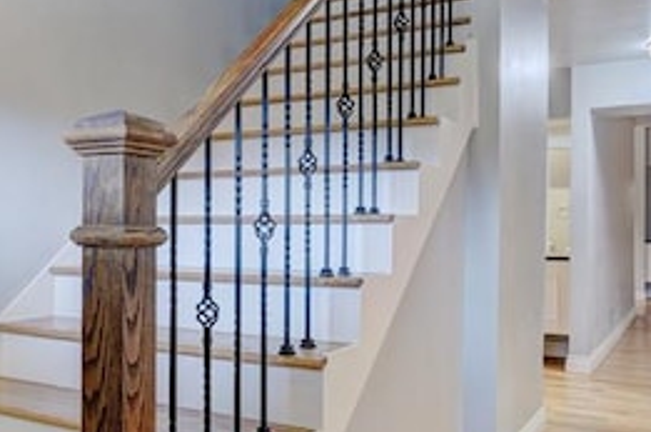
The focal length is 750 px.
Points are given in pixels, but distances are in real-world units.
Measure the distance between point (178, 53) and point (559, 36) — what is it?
2580 mm

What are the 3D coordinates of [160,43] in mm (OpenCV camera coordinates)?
(-720, -738, 3153)

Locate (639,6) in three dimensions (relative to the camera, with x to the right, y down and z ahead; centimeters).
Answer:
(156, -107, 421)

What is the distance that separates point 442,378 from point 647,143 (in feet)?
28.3

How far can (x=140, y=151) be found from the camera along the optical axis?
129cm

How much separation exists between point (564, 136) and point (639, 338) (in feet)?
6.32

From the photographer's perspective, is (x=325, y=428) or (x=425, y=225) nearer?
(x=325, y=428)

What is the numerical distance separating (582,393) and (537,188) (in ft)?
5.95

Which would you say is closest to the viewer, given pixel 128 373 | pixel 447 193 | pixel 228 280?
pixel 128 373

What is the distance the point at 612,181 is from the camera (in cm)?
679

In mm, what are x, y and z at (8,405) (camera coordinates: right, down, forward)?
(-911, 546, 2003)

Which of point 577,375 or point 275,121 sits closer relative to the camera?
point 275,121

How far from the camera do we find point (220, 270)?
240 cm

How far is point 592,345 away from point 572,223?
0.90 m

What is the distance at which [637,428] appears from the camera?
13.4 feet

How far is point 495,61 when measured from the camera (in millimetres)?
3097

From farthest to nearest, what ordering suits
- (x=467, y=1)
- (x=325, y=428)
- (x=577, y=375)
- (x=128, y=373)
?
(x=577, y=375) > (x=467, y=1) > (x=325, y=428) > (x=128, y=373)

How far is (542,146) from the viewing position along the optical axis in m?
3.79

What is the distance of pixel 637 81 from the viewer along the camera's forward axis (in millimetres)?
5559

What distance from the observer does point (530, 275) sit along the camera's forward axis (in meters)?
3.59

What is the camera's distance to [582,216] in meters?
5.73

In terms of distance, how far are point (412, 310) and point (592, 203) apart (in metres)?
3.71

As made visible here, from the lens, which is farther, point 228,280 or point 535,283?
point 535,283
